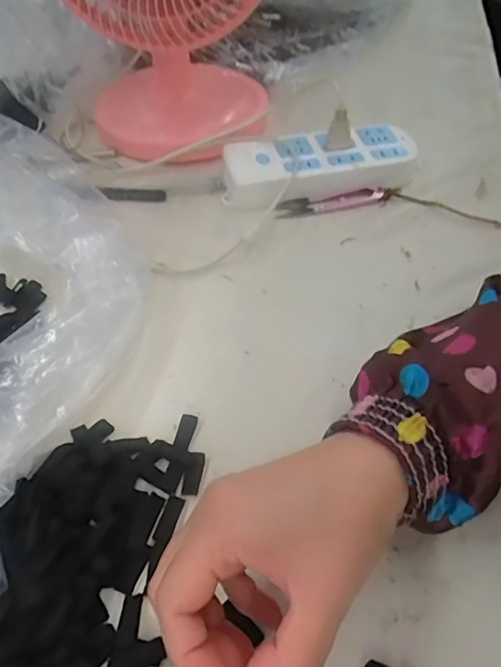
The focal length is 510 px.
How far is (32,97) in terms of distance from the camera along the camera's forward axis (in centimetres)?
53.2

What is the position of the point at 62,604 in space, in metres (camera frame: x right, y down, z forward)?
(-0.088, 0.127, 0.238)

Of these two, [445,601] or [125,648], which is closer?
[125,648]

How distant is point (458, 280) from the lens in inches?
16.05

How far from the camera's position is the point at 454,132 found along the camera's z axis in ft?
2.132

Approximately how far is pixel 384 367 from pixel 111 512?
6.39 inches

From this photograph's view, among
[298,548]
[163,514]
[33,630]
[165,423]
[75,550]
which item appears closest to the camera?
[298,548]

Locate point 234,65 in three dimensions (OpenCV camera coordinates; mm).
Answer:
(-21, -346, 657)

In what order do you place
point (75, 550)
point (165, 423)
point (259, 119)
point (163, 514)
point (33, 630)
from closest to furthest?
1. point (33, 630)
2. point (75, 550)
3. point (163, 514)
4. point (165, 423)
5. point (259, 119)

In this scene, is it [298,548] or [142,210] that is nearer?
[298,548]

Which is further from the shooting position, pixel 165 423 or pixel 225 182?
pixel 225 182

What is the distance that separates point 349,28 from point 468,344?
61.6 cm

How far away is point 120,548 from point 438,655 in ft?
0.538

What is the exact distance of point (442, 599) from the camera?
0.263 m

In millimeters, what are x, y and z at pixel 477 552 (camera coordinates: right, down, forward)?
(123, 118, 277)

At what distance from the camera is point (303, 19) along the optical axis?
2.238 ft

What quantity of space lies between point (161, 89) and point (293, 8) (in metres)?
0.223

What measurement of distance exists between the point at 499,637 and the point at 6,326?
0.363 meters

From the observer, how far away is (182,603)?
0.627ft

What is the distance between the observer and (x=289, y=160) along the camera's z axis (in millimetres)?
480

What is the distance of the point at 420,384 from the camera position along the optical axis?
236 millimetres

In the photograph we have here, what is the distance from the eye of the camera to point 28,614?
0.755ft

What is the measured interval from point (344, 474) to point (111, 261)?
0.767 feet
